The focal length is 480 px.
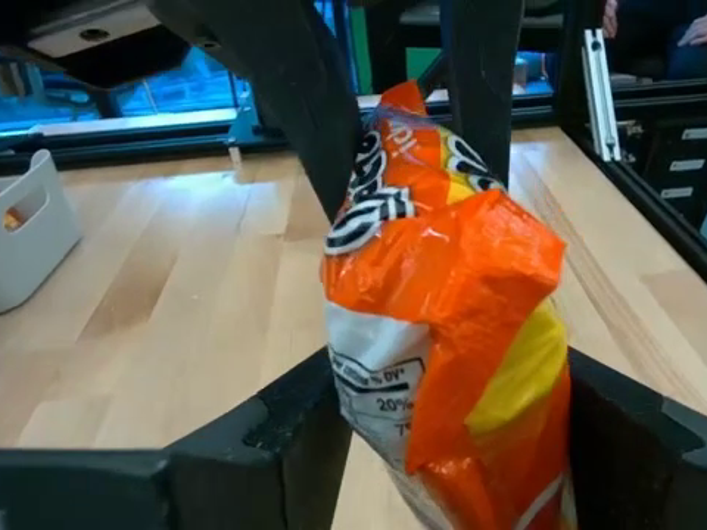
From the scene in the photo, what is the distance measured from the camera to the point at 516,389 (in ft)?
0.211

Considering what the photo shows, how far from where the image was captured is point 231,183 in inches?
21.90

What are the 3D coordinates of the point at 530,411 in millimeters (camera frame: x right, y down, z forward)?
(25, 21, 65)

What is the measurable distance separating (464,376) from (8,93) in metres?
3.063

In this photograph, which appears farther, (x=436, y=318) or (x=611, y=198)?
(x=611, y=198)

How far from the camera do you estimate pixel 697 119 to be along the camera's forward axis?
575 millimetres

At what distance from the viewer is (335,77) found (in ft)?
0.346

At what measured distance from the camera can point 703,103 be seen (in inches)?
22.45

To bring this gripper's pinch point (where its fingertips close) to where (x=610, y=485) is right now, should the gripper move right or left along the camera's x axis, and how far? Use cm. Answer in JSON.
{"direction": "right", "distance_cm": 1.9}

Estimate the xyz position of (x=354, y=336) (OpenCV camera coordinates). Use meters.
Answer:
(0.000, 0.011, 0.070)

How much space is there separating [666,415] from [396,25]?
39.59 inches

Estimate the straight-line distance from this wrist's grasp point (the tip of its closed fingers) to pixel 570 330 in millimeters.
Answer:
249

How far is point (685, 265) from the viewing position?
359 millimetres

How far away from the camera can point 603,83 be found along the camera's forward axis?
1.696 feet

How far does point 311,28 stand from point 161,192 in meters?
0.502

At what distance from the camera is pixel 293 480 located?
0.209 ft

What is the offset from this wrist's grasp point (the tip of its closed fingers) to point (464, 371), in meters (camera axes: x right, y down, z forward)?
(-0.005, -0.006, -0.044)

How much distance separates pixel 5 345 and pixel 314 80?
1.249ft

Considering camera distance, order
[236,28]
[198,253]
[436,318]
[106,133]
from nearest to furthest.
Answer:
[436,318]
[236,28]
[198,253]
[106,133]

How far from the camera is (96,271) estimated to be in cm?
44.0

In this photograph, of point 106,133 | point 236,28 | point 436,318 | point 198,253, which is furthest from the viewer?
point 106,133

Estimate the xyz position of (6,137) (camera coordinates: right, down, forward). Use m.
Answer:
(-0.455, -0.168, 0.668)

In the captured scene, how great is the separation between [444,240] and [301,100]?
5.8 centimetres

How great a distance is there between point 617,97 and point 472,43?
616 millimetres

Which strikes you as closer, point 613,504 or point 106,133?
point 613,504

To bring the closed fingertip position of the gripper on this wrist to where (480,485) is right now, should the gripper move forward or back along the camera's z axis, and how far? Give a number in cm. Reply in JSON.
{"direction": "back", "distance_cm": 4.2}

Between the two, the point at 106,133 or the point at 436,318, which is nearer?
the point at 436,318
